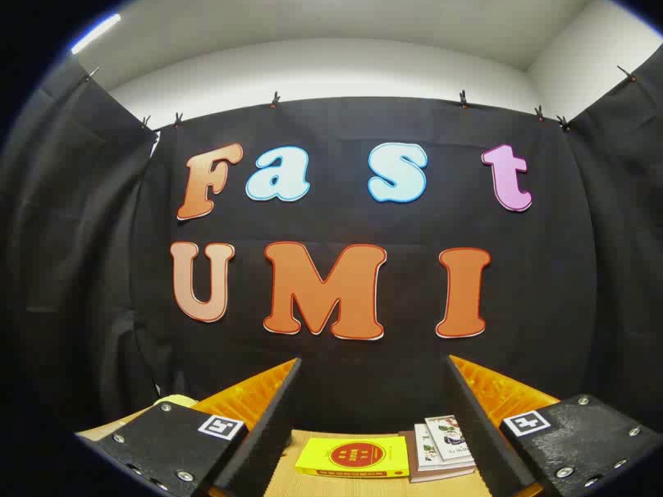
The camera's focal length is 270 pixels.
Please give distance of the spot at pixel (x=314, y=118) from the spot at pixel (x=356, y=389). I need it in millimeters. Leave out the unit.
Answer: 1198
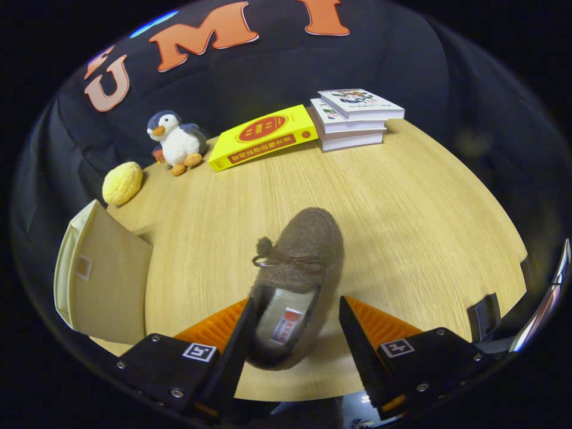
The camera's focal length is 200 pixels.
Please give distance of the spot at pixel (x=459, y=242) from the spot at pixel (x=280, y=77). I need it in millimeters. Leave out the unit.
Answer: 734
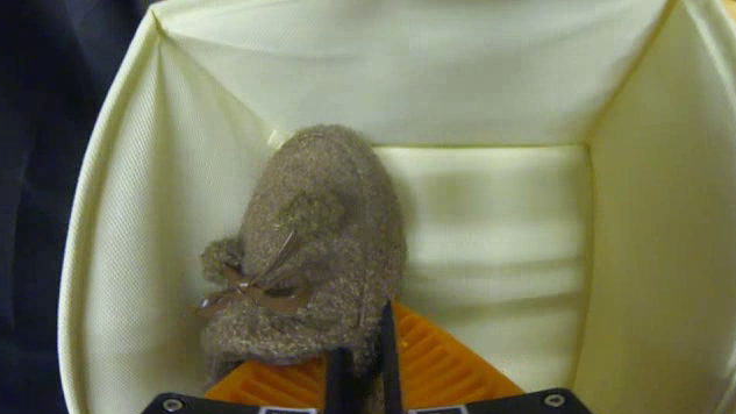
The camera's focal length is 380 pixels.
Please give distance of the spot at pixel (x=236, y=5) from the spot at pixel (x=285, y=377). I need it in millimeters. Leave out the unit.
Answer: 142
